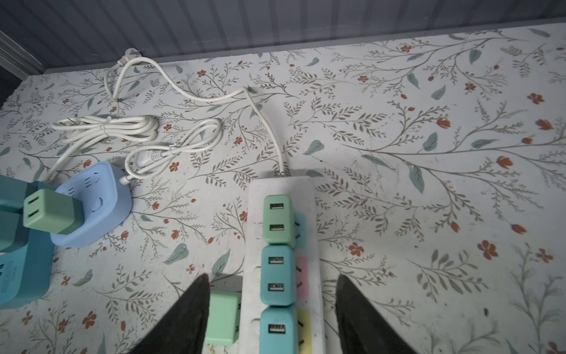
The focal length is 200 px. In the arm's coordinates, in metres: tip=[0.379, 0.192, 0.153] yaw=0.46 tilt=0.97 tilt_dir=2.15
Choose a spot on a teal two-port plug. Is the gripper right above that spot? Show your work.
Teal two-port plug: pixel (278, 321)
Where the gripper would land: (285, 286)
Error right in the image ≈ -0.006 m
Error up in the image ≈ -0.021 m
Image right, in the arm's axes = (cos(yaw), sin(yaw)) = (cos(0.46), sin(0.46)) = (0.896, 0.444)
Image up, in the arm's axes = (-sin(yaw), cos(yaw)) = (-0.444, 0.896)
Move = error right × image right + error up × image up = -0.006 × (0.896, 0.444) + (-0.021) × (-0.444, 0.896) = (0.004, -0.021) m
Target = tip + move = (0.379, 0.192) + (0.004, -0.021) = (0.383, 0.171) m
Length of the move = √(0.004² + (-0.021)²) = 0.021 m
Lined up (within 0.02 m)? 0.021 ≥ 0.02, so no
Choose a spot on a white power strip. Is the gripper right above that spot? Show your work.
White power strip: pixel (297, 187)
Where the gripper would land: (285, 286)
Error right in the image ≈ 0.014 m
Error up in the image ≈ 0.095 m
Image right, in the arm's axes = (cos(yaw), sin(yaw)) = (cos(0.46), sin(0.46)) = (0.896, 0.444)
Image up, in the arm's axes = (-sin(yaw), cos(yaw)) = (-0.444, 0.896)
Move = error right × image right + error up × image up = 0.014 × (0.896, 0.444) + 0.095 × (-0.444, 0.896) = (-0.030, 0.091) m
Target = tip + move = (0.379, 0.192) + (-0.030, 0.091) = (0.349, 0.283) m
Length of the move = √((-0.030)² + 0.091²) = 0.096 m
Lined up (within 0.02 m)? 0.096 ≥ 0.02, so no
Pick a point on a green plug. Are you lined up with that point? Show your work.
Green plug: pixel (52, 210)
Where the gripper would land: (285, 286)
Error right in the image ≈ -0.269 m
Error up in the image ≈ 0.073 m
Image right, in the arm's axes = (cos(yaw), sin(yaw)) = (cos(0.46), sin(0.46)) = (0.896, 0.444)
Image up, in the arm's axes = (-sin(yaw), cos(yaw)) = (-0.444, 0.896)
Move = error right × image right + error up × image up = -0.269 × (0.896, 0.444) + 0.073 × (-0.444, 0.896) = (-0.273, -0.054) m
Target = tip + move = (0.379, 0.192) + (-0.273, -0.054) = (0.106, 0.138) m
Length of the move = √((-0.273)² + (-0.054)²) = 0.278 m
Lined up (within 0.02 m)? 0.278 ≥ 0.02, so no
